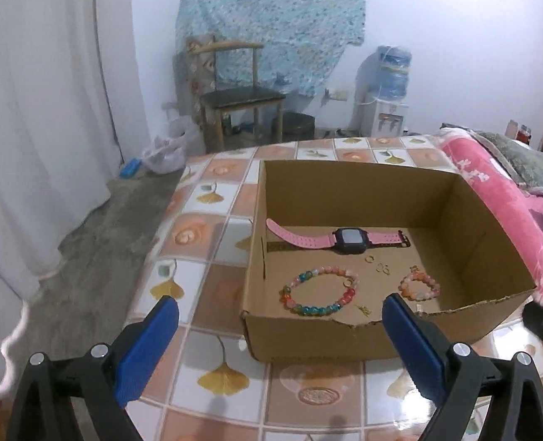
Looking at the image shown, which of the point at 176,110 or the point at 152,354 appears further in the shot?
the point at 176,110

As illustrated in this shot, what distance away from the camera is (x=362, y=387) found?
0.706 feet

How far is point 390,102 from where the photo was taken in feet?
5.169

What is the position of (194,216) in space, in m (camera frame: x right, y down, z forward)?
(-0.131, -0.007, 0.427)

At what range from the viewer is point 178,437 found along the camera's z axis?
0.570 ft

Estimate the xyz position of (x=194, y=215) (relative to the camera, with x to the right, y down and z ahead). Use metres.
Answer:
(-0.132, -0.008, 0.429)

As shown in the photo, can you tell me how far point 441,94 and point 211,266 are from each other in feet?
7.712

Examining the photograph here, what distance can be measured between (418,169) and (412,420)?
0.326 m

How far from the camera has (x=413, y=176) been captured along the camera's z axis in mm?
329

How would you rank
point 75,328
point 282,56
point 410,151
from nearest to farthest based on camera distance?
point 410,151 < point 75,328 < point 282,56

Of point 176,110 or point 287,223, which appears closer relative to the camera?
point 287,223

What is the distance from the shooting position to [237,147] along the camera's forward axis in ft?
5.754

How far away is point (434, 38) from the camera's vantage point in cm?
136.6

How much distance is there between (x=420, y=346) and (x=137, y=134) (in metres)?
1.828

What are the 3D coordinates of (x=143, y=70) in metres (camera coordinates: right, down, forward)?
(-0.803, -0.939, 1.257)

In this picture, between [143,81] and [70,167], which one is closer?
[70,167]

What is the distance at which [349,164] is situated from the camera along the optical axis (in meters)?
0.329

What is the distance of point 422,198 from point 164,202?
48.54 inches

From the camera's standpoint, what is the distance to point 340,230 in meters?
0.365

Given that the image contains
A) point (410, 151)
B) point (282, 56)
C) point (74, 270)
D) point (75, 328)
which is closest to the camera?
point (410, 151)

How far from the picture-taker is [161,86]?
1.529 meters

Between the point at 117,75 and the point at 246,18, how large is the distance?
99.1 centimetres

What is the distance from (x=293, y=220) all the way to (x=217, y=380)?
24.9 cm
